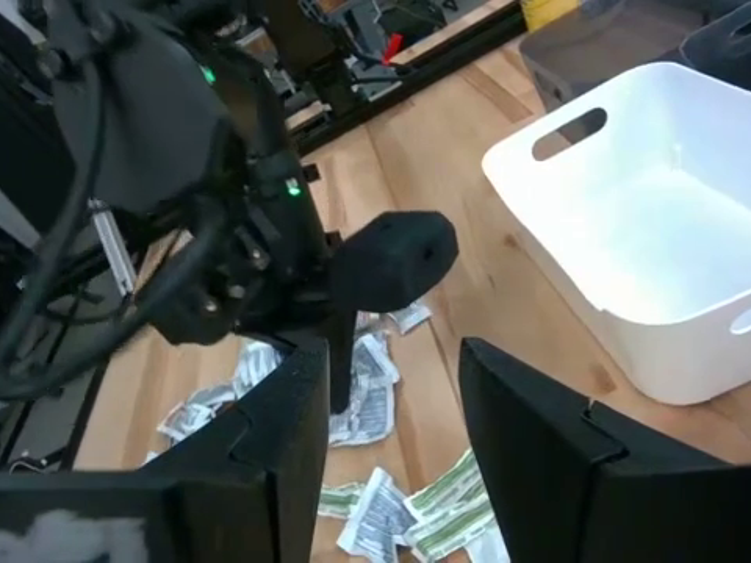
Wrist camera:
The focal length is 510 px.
> Estimate the straight-line distance from the gripper tips to the white bin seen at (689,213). Report lengths in m. Answer in JSON.
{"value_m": 0.316}
